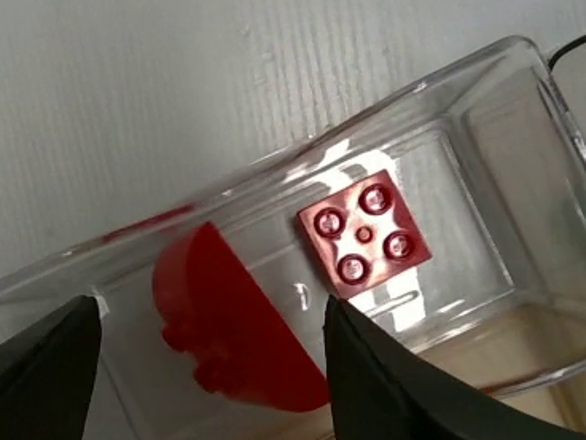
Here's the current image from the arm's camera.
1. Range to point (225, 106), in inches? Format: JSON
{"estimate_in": 8.5}
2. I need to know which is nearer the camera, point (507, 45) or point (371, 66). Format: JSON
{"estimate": "point (507, 45)"}
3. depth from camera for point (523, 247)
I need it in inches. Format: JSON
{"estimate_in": 8.7}
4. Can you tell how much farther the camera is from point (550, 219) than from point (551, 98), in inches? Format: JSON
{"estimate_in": 2.2}
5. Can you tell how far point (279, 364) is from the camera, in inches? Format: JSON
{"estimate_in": 6.5}
